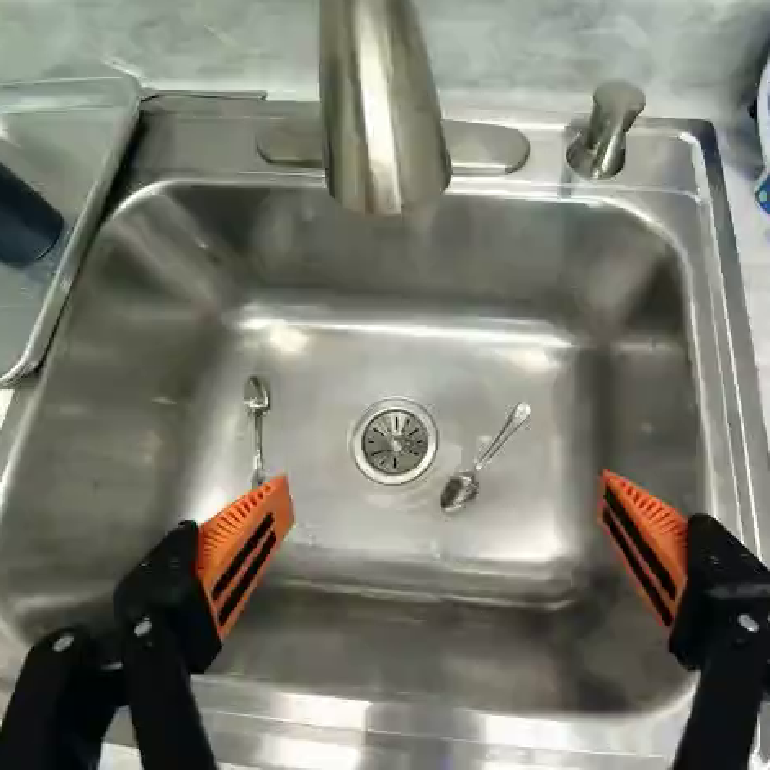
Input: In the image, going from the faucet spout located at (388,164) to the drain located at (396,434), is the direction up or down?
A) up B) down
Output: B
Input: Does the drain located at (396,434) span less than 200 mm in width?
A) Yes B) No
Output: A
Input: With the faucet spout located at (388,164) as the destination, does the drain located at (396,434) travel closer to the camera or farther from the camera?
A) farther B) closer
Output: B
